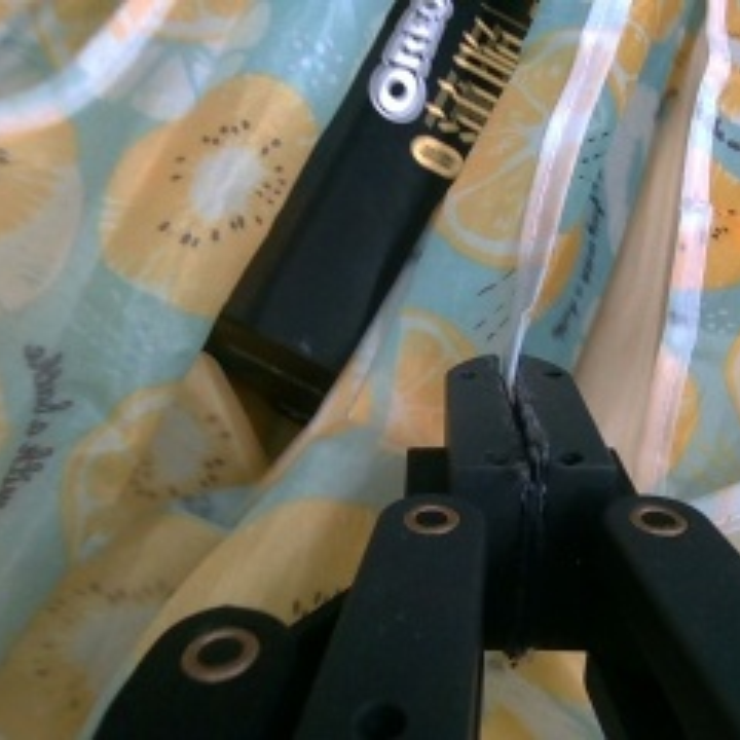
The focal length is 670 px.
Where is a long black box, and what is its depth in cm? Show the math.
Location: (368, 186)
Opposite edges: (313, 158), (426, 221)
Apparent size = sqrt((426 - 313)^2 + (221 - 158)^2) = 129 px
True size: about 2.9 cm
Depth = focal length * true size / apparent size = 670 * 2.9 / 129 = 15.1 cm
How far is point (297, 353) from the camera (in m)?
0.125
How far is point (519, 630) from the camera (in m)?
0.082
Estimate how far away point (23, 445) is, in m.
0.118
